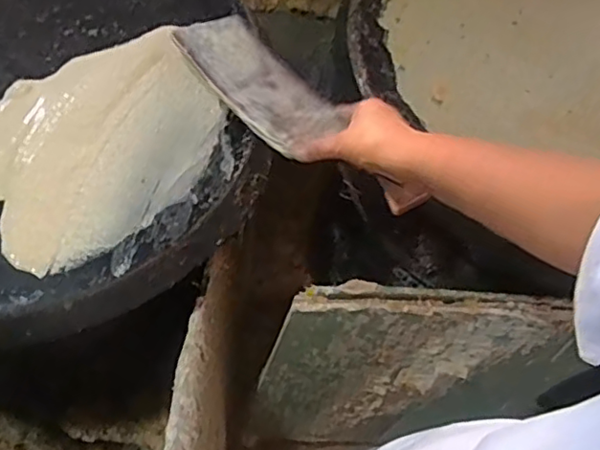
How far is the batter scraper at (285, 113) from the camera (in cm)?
66.4
